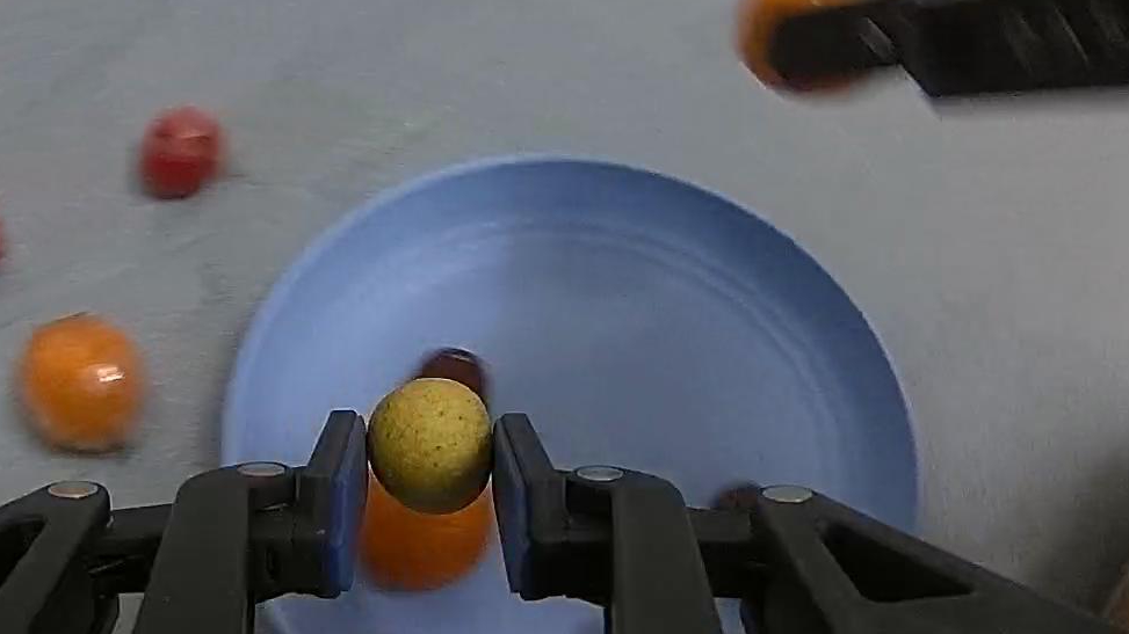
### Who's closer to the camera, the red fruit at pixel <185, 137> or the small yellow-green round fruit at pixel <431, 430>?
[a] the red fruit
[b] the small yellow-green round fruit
b

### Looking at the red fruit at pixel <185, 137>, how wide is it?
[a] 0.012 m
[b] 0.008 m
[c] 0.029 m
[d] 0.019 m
c

